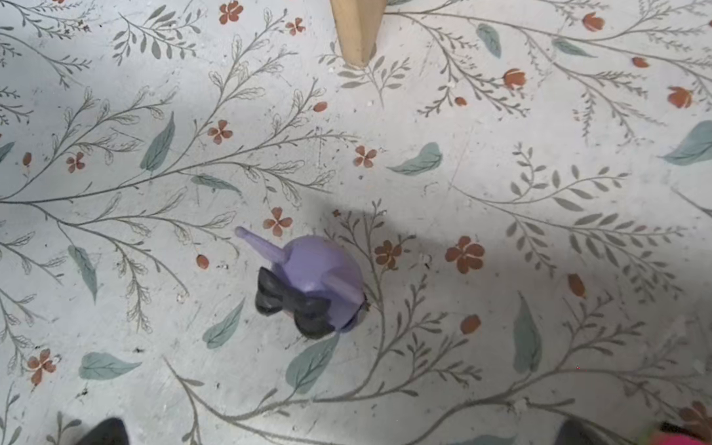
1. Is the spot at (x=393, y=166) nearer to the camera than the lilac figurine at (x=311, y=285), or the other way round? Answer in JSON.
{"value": "lilac figurine at (x=311, y=285)"}
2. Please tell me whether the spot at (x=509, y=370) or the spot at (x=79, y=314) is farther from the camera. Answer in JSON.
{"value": "spot at (x=79, y=314)"}
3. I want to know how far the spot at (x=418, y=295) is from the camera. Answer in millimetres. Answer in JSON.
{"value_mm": 206}
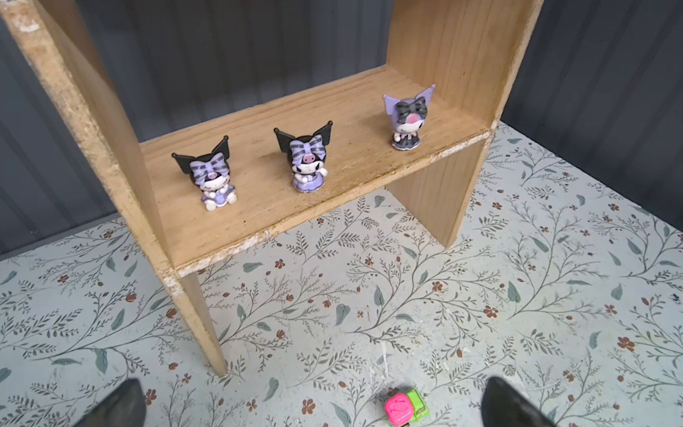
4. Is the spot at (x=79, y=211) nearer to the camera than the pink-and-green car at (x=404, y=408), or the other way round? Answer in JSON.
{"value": "pink-and-green car at (x=404, y=408)"}
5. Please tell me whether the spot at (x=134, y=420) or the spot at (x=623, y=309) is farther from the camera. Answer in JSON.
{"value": "spot at (x=623, y=309)"}
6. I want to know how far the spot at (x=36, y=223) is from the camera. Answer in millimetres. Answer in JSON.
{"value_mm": 560}
